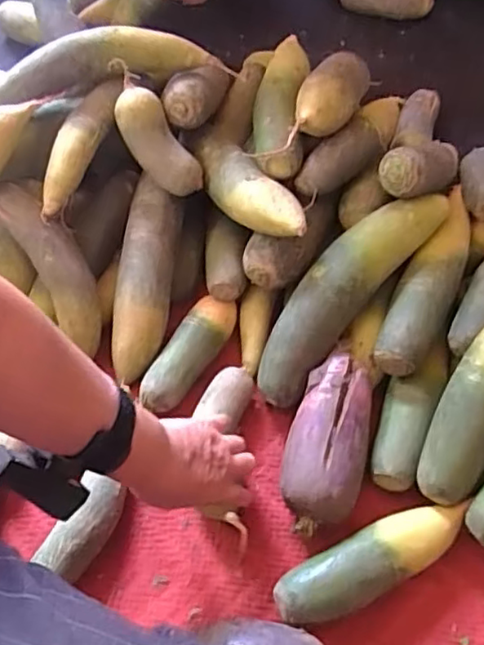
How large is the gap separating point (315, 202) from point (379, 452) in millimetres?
265

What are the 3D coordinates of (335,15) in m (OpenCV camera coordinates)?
(0.154, -0.502, 1.002)

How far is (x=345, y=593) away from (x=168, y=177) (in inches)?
17.40

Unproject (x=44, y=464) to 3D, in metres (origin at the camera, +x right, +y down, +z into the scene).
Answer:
(-0.138, 0.099, 0.434)

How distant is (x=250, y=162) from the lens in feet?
2.169

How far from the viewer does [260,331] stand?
0.694 m

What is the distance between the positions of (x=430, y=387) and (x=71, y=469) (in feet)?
1.161

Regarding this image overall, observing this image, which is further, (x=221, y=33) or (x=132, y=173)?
(x=221, y=33)

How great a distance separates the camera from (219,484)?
54.7 cm

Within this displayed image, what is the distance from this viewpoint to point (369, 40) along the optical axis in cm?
99.2

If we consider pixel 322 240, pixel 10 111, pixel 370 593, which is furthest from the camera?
pixel 322 240

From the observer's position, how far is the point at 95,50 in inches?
25.17

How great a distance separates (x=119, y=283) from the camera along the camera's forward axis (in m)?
0.674

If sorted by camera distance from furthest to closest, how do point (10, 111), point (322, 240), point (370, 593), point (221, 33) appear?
point (221, 33) > point (322, 240) > point (10, 111) > point (370, 593)

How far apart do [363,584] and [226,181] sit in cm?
41.3

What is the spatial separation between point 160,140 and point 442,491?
17.36 inches

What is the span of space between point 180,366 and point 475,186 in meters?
0.363

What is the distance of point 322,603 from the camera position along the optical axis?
0.544m

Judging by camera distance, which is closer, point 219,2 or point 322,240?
point 322,240

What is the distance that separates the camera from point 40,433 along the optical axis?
39.3 cm

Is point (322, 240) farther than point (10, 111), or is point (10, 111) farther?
point (322, 240)

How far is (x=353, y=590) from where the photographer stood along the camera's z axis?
0.546m

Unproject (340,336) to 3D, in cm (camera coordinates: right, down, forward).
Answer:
(10.4, 1.5, 65.9)
